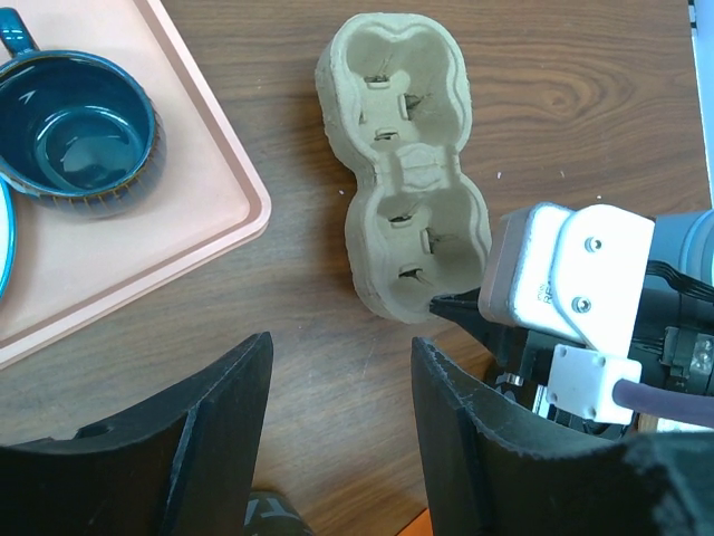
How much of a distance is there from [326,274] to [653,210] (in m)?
0.425

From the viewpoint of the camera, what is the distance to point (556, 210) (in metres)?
0.138

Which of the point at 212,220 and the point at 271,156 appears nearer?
the point at 212,220

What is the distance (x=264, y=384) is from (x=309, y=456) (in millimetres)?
241

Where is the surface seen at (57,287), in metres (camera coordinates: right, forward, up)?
(-0.191, 0.268, -0.010)

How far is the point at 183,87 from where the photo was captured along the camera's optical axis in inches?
11.66

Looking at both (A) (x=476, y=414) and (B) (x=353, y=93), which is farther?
(B) (x=353, y=93)

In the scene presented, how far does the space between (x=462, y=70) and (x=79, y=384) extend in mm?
348

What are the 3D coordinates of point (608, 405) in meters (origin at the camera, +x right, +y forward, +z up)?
(0.070, 0.123, -0.038)

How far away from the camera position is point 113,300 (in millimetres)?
261

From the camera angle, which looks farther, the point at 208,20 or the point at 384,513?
the point at 384,513

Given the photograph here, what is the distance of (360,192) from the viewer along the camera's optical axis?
0.308 m

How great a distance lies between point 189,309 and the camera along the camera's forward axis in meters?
0.314

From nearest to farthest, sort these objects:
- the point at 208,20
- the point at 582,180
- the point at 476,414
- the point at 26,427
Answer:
the point at 476,414 < the point at 26,427 < the point at 208,20 < the point at 582,180

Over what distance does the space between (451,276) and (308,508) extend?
0.720 feet

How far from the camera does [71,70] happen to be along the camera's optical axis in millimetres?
230

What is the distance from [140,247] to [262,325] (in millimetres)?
103

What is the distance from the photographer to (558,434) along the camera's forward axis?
0.070 m

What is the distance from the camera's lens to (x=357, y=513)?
366 mm

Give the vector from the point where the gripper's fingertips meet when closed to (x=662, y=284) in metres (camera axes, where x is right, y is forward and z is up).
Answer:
(0.144, 0.048, 0.019)

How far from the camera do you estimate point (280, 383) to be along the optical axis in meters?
0.340

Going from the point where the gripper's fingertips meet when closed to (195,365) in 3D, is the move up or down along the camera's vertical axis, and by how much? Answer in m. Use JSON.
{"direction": "down", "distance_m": 0.044}

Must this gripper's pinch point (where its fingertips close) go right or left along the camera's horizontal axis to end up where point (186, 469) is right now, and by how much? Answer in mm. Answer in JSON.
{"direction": "left", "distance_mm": 23}

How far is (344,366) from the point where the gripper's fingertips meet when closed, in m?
0.220

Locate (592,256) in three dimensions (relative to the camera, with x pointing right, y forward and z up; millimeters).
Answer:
(72, 137, 5)

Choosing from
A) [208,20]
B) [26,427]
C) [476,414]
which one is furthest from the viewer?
[208,20]

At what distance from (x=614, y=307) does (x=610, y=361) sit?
0.019 metres
